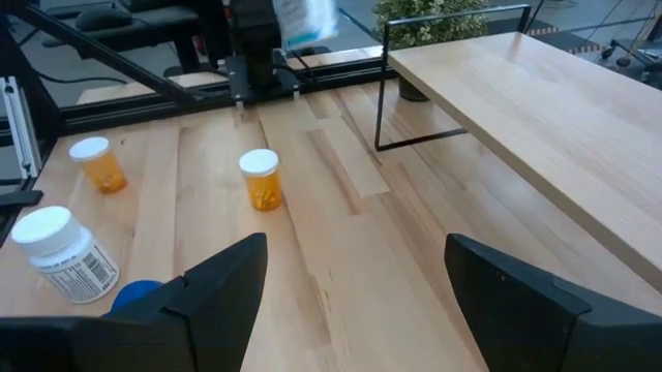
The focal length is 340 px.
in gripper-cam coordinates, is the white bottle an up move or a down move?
Down
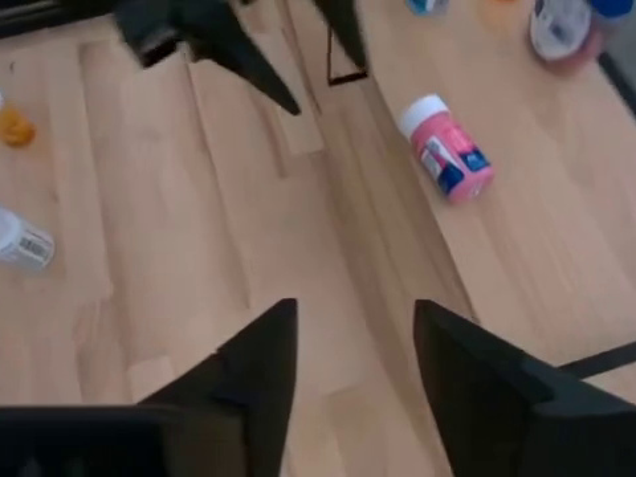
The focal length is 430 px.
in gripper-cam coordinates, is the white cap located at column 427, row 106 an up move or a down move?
Up
